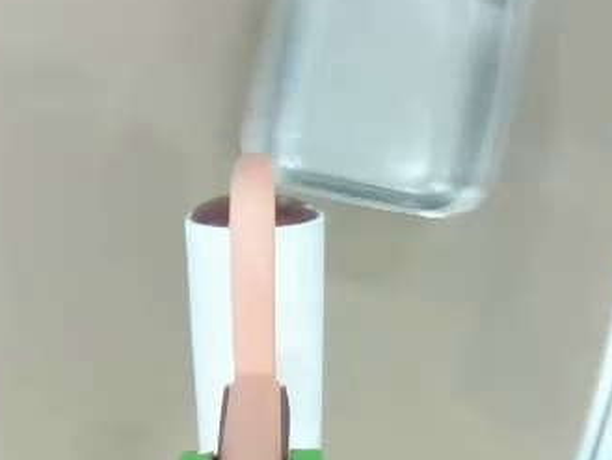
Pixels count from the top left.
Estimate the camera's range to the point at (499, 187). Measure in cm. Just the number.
40.7
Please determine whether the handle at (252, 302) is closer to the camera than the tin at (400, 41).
yes
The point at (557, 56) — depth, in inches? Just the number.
15.9
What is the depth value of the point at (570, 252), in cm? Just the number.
40.6
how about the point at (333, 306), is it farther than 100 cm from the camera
no
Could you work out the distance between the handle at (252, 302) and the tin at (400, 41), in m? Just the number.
0.282
